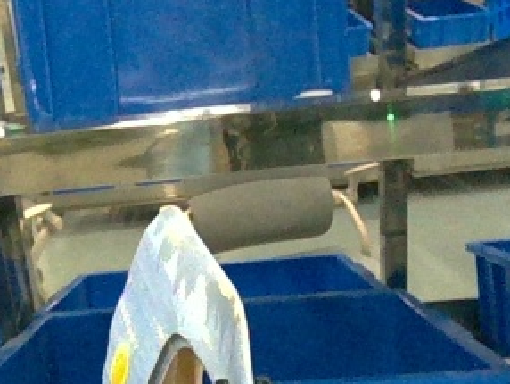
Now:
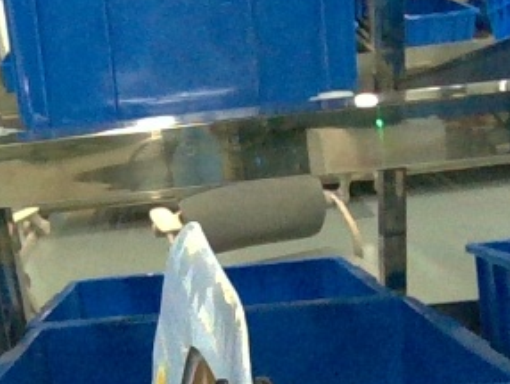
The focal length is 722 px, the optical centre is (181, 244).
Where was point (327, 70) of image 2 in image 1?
[318, 71]
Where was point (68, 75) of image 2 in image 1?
[73, 74]
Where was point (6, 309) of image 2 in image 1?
[16, 301]
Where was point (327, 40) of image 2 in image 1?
[320, 42]
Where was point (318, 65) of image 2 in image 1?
[309, 65]
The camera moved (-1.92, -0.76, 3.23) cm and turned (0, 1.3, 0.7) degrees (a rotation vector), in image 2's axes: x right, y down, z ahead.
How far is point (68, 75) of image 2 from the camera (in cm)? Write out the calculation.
Match in image 1: (73, 74)
Lens distortion: small
With the camera's turn undone = (73, 74) rotated by (0, -1.3, -0.7) degrees = (54, 75)
Disparity in x = 54 − 68 = -14 px
Pixels from centre = 54 − 181 = -127 px
Depth = (focal length × move right − pixels from centre × move ahead) / disparity = (722 × (-1.92) − (-127) × 3.23) / (-14) = (-1386.24 − (-410.21)) / (-14) = -976.03 / (-14) = 69.7 cm
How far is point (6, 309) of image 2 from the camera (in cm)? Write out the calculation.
Match in image 1: (16, 301)
Lens distortion: small
With the camera's turn undone = (16, 301) rotated by (0, -1.3, -0.7) degrees = (-1, 303)
Disparity in x = -1 − 6 = -7 px, too small to triangulate
Estimated depth ≈ 120.8 cm
